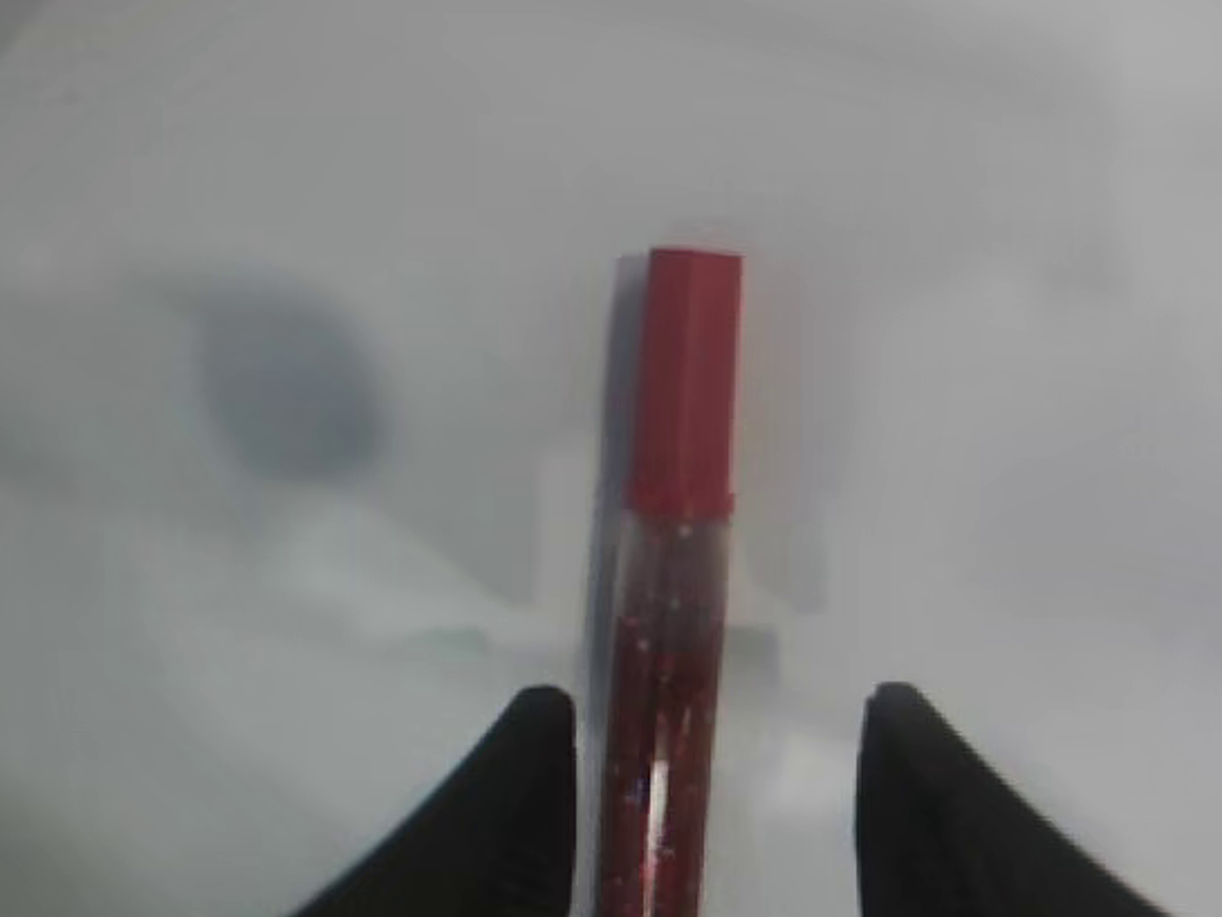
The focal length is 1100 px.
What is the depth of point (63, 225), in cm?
14.7
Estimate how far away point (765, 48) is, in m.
0.139
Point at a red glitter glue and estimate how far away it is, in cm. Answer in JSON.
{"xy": [676, 646], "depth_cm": 13.9}
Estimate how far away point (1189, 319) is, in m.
0.141
